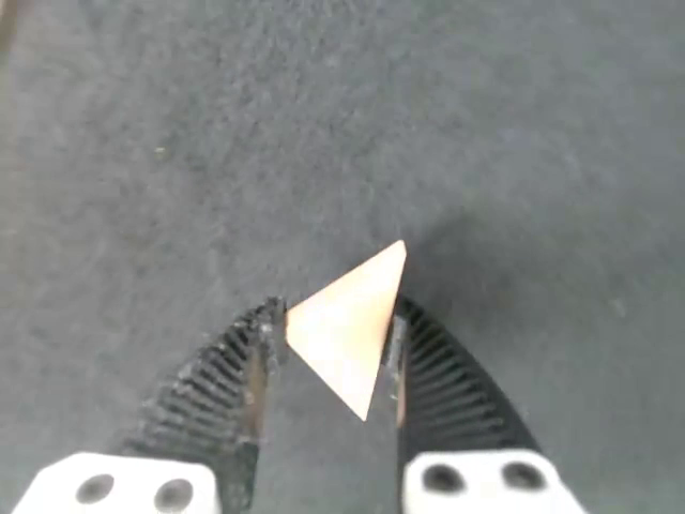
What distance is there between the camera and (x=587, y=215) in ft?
0.459

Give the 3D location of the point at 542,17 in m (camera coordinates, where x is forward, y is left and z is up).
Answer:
(0.115, -0.049, 0.055)

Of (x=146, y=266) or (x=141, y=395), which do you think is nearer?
(x=146, y=266)

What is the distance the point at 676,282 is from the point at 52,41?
18.8 centimetres

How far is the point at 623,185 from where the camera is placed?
5.32 inches

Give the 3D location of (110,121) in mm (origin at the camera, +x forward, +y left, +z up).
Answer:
(131, 60, 34)

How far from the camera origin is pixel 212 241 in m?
0.147

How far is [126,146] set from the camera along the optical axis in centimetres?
13.4

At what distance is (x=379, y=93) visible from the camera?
0.125m

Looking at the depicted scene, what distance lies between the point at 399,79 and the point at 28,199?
0.111 meters

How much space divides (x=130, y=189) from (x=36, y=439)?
121 millimetres

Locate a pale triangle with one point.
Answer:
(348, 322)

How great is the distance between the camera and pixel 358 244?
0.480 feet

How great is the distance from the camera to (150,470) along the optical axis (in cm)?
7.5

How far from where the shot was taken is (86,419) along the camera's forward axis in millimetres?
186

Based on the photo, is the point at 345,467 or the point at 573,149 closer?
the point at 573,149

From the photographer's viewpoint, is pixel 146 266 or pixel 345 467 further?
pixel 345 467
